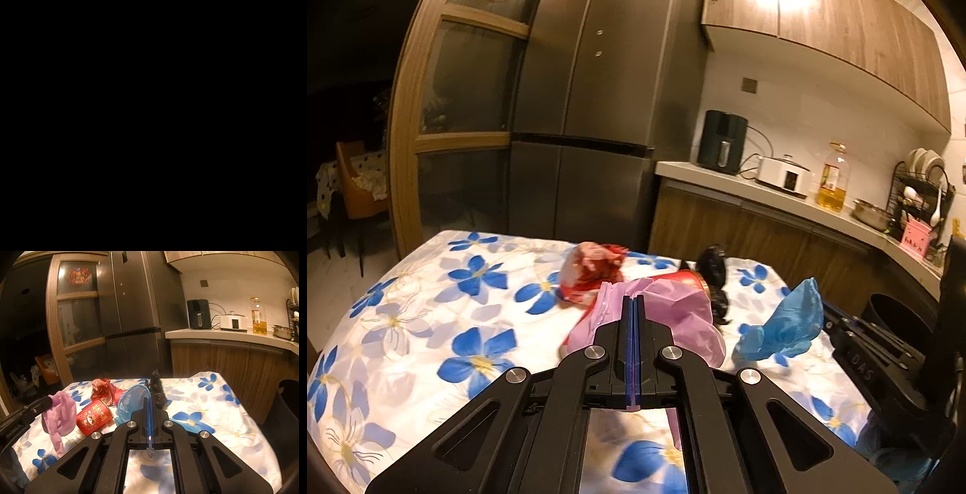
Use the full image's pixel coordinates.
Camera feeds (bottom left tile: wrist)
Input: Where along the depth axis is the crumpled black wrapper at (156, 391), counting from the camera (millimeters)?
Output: approximately 270 millimeters
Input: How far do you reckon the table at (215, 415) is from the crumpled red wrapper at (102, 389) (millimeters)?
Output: approximately 306 millimeters
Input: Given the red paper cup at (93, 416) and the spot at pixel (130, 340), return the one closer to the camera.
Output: the red paper cup at (93, 416)
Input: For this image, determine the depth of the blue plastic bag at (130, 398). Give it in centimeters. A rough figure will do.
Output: approximately 12 centimeters
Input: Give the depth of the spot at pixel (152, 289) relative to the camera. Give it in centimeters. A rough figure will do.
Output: approximately 67 centimeters
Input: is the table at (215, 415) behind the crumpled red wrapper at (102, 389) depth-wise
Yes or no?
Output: no
